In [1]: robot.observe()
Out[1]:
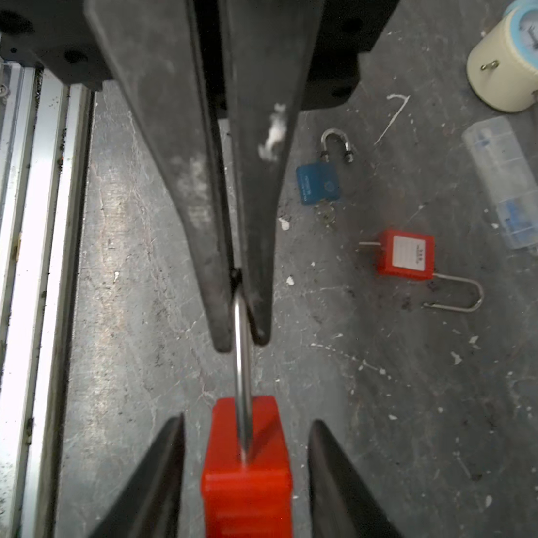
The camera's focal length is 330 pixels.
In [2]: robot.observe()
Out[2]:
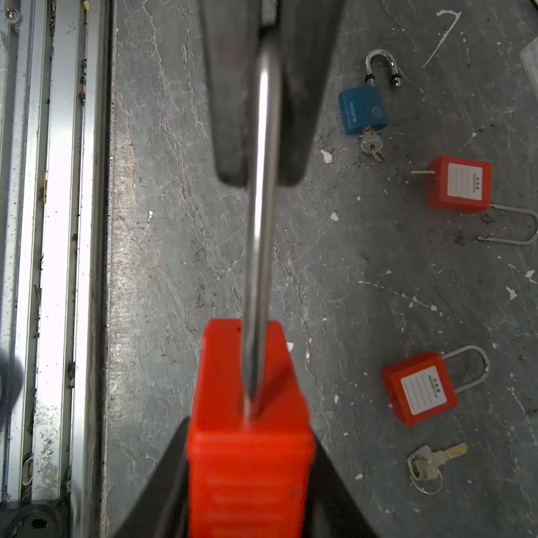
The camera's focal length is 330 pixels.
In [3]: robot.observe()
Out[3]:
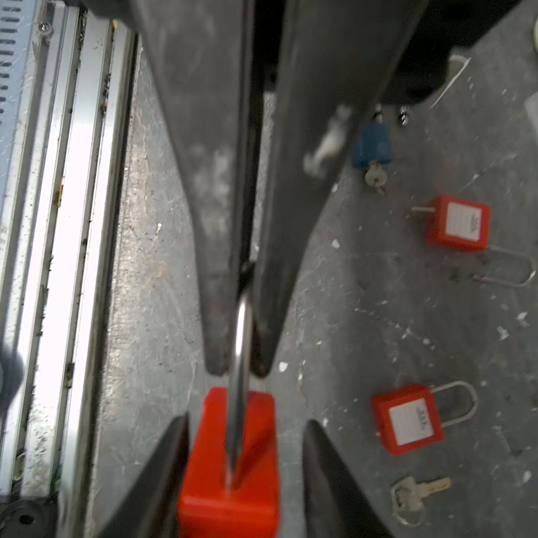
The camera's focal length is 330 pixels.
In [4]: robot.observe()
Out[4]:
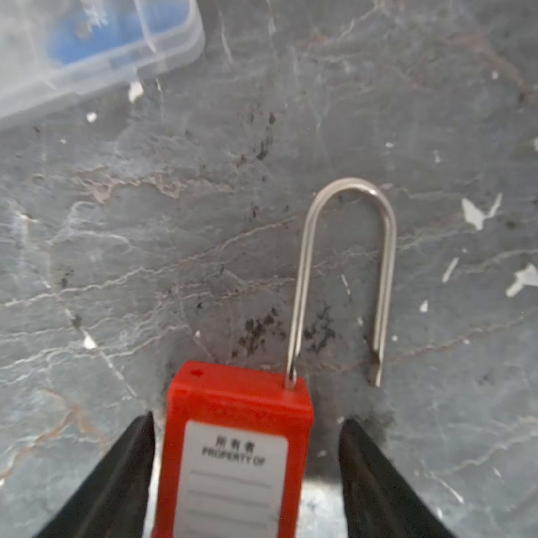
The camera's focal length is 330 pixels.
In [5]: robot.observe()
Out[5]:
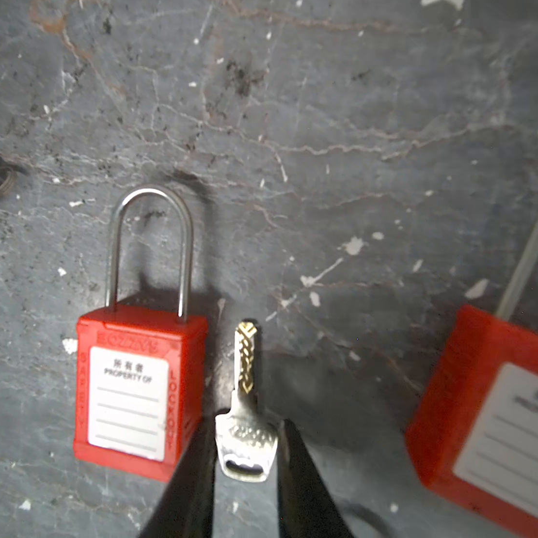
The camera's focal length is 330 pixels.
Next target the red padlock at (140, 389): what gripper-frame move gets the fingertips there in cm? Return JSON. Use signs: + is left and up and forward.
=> {"left_cm": 3.2, "up_cm": 0.3, "forward_cm": 1.2}
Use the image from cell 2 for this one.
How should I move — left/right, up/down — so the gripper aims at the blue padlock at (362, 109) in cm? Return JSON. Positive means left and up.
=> {"left_cm": -10.7, "up_cm": 5.8}
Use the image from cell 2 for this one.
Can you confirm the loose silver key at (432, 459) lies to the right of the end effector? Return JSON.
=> {"estimate": true}
